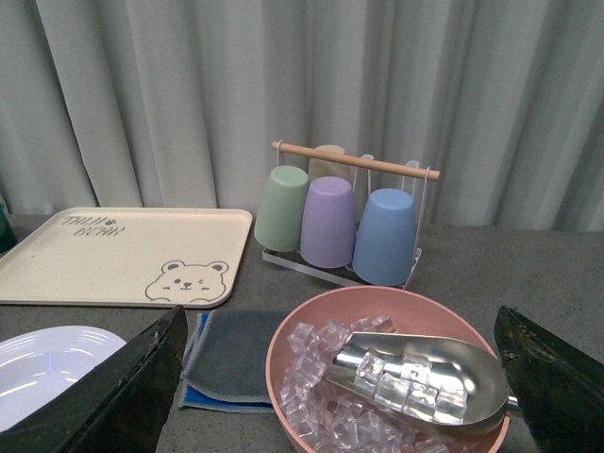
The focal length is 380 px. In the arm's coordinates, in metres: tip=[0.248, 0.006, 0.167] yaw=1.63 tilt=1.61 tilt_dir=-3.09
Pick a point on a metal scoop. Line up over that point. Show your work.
Metal scoop: at (426, 377)
Going straight down, the gripper lands: below the picture
Error right in the picture ≈ 0.093 m
Error up in the picture ≈ 0.144 m
Picture right, in the arm's axes = (cos(yaw), sin(yaw)) = (cos(1.63), sin(1.63)) = (-0.059, 0.998)
Picture up, in the arm's axes = (-sin(yaw), cos(yaw)) = (-0.998, -0.059)
Move = error right × picture right + error up × picture up = 0.093 × (-0.059, 0.998) + 0.144 × (-0.998, -0.059) = (-0.149, 0.084) m
Target = tip + move = (0.248, 0.006) + (-0.149, 0.084) = (0.099, 0.090) m
Distance to move = √((-0.149)² + 0.084²) = 0.171 m
Lined up to begin with (within 0.02 m)? 0.171 ≥ 0.02, so no
